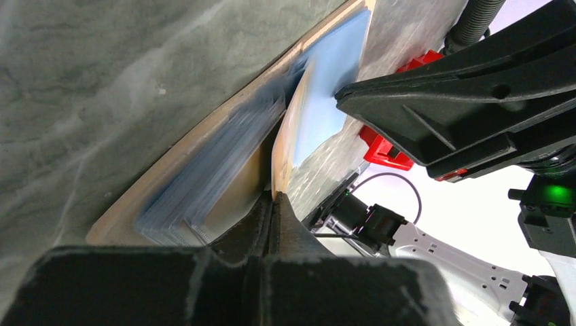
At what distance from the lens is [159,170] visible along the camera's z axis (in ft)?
0.305

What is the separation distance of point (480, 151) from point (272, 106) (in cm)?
13.1

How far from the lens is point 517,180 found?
2.182 feet

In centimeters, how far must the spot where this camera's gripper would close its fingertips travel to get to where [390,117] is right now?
8.6

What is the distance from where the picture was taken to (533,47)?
0.146 m

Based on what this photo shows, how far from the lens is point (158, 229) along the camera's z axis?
0.099 metres

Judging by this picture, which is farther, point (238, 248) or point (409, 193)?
point (409, 193)

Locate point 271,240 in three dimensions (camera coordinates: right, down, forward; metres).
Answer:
(-0.005, 0.023, 0.087)

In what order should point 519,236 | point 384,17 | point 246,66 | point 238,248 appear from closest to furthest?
point 238,248
point 246,66
point 384,17
point 519,236

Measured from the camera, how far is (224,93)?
101mm

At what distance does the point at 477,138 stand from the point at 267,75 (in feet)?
0.435

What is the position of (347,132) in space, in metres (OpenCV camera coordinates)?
(0.064, -0.035, 0.313)

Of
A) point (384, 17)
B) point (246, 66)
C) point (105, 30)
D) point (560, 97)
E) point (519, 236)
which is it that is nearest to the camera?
point (105, 30)

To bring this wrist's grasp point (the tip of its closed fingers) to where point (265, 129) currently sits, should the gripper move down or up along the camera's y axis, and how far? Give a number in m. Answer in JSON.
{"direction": "up", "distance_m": 0.032}

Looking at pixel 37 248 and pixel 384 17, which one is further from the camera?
pixel 384 17

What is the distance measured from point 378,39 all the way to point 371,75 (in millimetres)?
47

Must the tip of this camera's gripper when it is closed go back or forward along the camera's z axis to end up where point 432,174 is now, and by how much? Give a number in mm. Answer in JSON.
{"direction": "forward", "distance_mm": 47}

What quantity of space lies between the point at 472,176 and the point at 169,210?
0.607 feet

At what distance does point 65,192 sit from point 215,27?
2.27 inches

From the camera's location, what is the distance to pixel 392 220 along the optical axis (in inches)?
21.95

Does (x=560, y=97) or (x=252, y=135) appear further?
(x=560, y=97)

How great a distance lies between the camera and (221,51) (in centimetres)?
8.8

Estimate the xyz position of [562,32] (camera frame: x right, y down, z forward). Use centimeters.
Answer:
(13.3, -6.4, 14.1)

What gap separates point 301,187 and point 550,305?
38.3 centimetres

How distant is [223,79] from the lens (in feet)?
0.315

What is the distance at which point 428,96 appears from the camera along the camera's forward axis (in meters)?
0.156

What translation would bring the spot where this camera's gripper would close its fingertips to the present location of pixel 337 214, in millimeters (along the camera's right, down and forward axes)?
(108, 84, 451)
